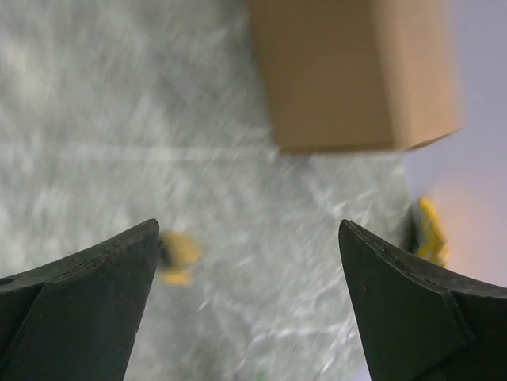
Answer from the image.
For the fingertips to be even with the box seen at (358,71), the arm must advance 0.140 metres.
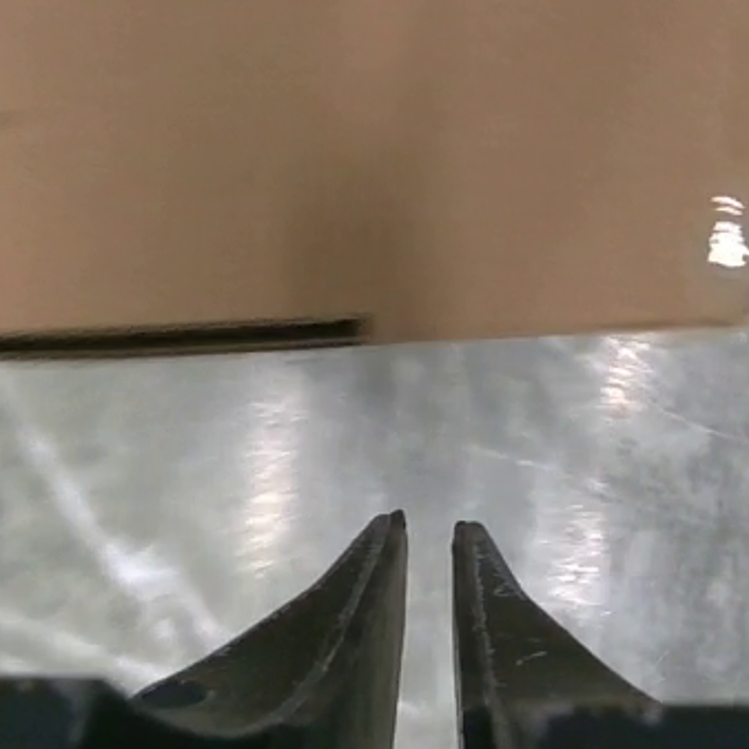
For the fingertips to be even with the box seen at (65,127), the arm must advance 0.029 metres.
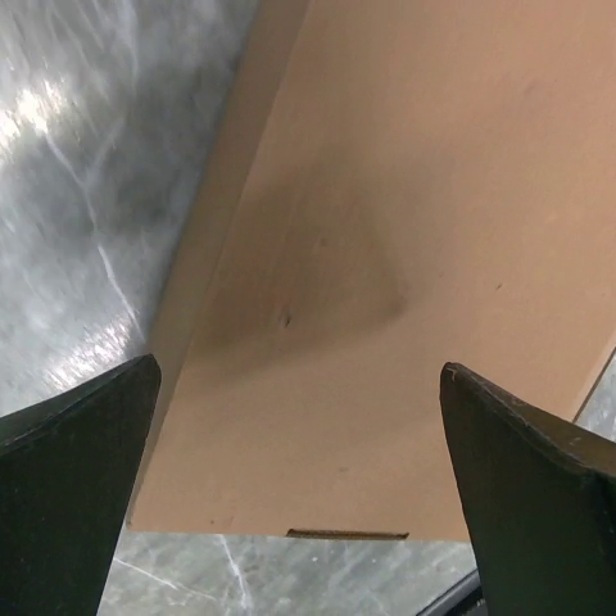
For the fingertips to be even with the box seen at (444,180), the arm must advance 0.052 metres.
